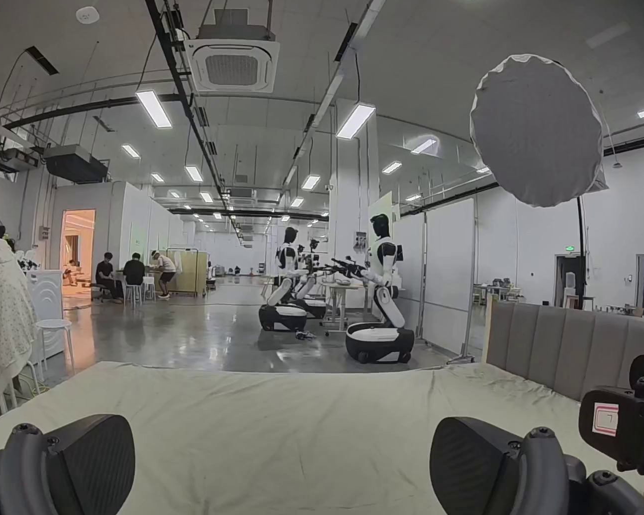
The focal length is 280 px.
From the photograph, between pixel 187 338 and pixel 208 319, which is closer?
pixel 187 338

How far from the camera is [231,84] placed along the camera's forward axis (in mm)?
3130

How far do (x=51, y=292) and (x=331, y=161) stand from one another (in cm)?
696.2

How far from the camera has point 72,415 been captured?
49.2cm

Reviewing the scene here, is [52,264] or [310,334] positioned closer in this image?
[310,334]

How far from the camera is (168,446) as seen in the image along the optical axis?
503mm

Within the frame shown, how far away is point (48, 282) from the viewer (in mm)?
1747

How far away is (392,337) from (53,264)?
8167mm

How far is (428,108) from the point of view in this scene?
21.345 feet

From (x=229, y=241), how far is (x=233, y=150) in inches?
118.68

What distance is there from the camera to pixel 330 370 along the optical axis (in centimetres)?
253.1

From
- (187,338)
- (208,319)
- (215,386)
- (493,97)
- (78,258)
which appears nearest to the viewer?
(215,386)

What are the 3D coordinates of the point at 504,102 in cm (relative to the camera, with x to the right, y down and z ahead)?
(103.6, -87.1, 123.6)

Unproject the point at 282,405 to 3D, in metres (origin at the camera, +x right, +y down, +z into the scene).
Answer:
(-0.119, 0.484, 0.833)

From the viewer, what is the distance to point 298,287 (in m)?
5.604

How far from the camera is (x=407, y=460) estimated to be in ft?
1.805

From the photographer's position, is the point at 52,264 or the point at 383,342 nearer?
the point at 383,342

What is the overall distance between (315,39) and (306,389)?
5761 millimetres

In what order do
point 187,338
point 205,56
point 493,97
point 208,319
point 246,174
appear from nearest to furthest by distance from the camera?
point 493,97, point 205,56, point 187,338, point 208,319, point 246,174

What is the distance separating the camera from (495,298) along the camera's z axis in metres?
1.370

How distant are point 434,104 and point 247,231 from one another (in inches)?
250.51

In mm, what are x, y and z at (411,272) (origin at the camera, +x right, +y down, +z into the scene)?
(1340, 210, 4144)

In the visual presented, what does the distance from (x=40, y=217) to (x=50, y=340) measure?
5852 millimetres
